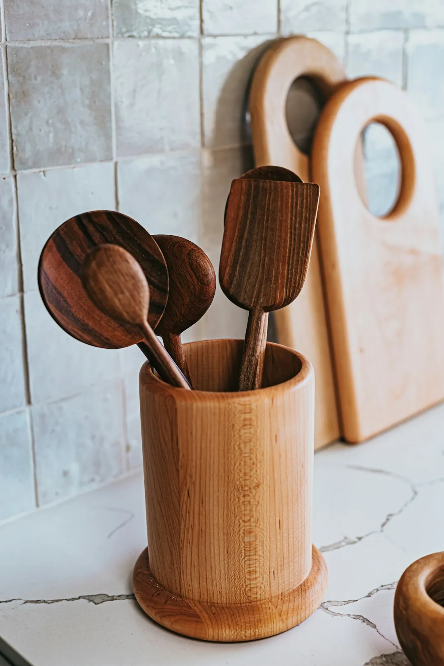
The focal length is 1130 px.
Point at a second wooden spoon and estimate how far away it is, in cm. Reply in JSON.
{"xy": [184, 292], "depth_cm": 75.0}
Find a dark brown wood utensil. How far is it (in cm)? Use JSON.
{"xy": [267, 176], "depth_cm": 77.3}
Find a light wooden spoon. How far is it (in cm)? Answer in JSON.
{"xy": [126, 299], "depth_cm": 66.7}
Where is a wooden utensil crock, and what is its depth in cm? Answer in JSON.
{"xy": [229, 497], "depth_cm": 70.7}
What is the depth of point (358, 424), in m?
1.001
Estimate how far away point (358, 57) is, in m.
1.066
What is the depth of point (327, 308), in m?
1.009
